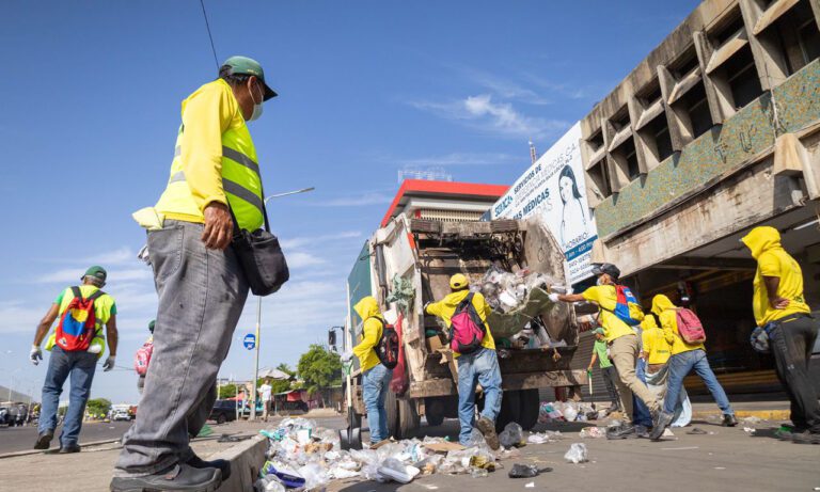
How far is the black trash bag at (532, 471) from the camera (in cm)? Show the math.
Edge pixels: (508, 471), (551, 471)
Physical size ≈ 30.0 cm
Size in the image = 551 − 508 = 43 px
Focal length ≈ 530 px
Distance = focal length × physical size ÷ size in the image = 530 × 30.0 ÷ 43 = 369.8 cm
